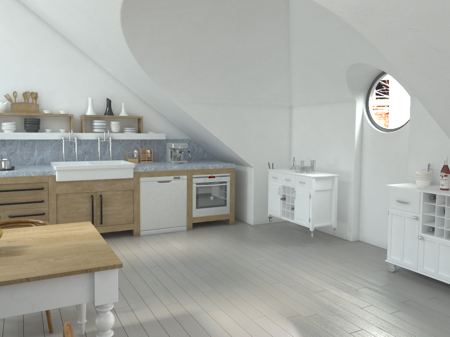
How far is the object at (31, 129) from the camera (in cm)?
547.5
